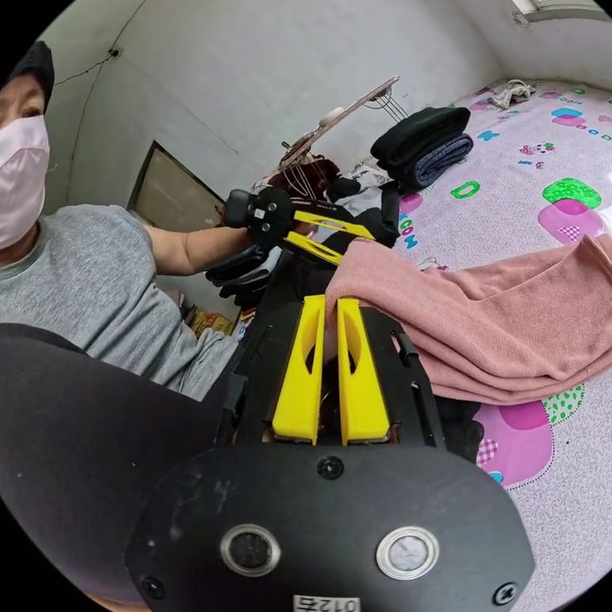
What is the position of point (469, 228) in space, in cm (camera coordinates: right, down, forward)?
(37.9, -17.9, 40.9)

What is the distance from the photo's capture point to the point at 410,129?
20.58 inches

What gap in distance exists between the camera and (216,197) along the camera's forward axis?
5.448 ft

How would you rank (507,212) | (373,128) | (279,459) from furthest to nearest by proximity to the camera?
(373,128)
(507,212)
(279,459)

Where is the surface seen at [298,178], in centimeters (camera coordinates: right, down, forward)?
(-5.1, -69.3, 109.9)

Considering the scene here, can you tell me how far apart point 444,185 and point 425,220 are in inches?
7.12

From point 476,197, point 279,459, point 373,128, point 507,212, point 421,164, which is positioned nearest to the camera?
point 279,459

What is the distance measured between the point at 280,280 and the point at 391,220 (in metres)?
0.354

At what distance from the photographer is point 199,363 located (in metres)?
0.335

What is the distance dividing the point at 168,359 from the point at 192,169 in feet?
5.857

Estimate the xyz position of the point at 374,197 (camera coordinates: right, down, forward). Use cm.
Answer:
(23.9, -38.7, 70.4)

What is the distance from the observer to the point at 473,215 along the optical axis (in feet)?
1.364

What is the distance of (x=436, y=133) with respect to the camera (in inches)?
19.99

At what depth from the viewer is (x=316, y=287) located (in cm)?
46.4

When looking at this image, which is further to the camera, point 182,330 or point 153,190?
point 153,190

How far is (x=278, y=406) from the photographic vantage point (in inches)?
2.65

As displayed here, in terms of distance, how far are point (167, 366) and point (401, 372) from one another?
0.330 meters

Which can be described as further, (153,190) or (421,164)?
(153,190)

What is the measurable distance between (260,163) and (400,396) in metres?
1.770

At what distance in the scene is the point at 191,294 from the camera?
2.610 metres

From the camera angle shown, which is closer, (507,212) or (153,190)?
(507,212)

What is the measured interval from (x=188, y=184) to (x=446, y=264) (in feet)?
6.464

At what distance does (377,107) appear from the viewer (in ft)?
3.008
